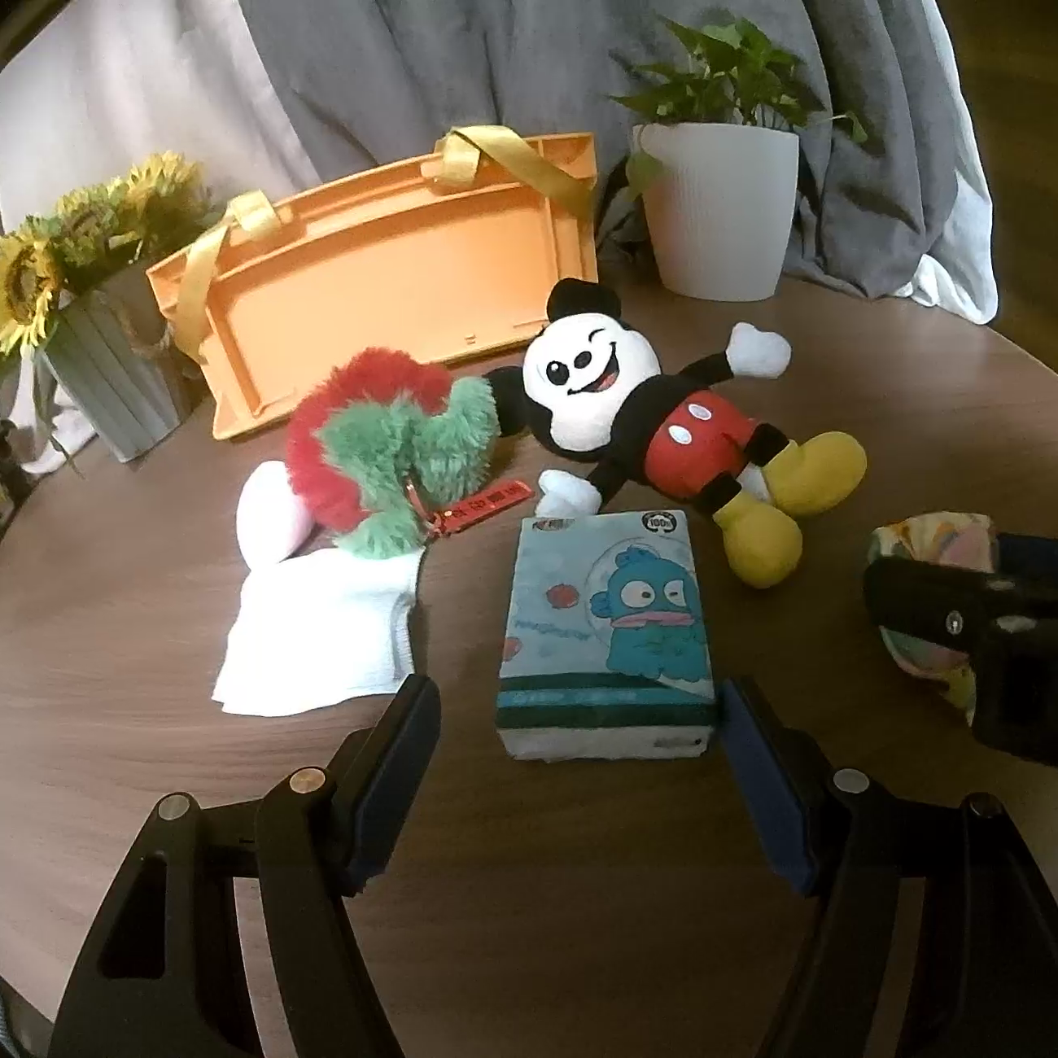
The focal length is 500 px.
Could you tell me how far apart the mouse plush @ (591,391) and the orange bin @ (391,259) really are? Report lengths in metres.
0.171 metres or so.
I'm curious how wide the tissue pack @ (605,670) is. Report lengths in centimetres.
I'd estimate 5.0 centimetres.
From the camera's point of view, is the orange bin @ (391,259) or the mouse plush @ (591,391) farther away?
The orange bin lies farther out.
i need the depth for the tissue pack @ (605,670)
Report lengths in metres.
Looks like 0.115 metres.
